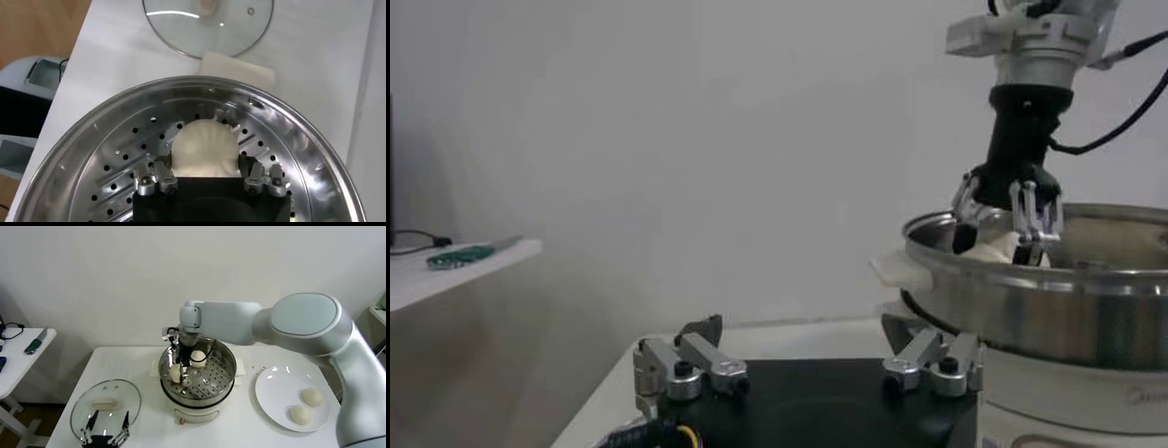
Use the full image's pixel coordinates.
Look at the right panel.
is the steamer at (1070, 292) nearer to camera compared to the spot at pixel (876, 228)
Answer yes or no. Yes.
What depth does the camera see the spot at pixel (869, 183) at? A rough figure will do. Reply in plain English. Close to 70 cm.
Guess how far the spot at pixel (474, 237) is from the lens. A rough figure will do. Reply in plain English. Somewhere near 73 cm.
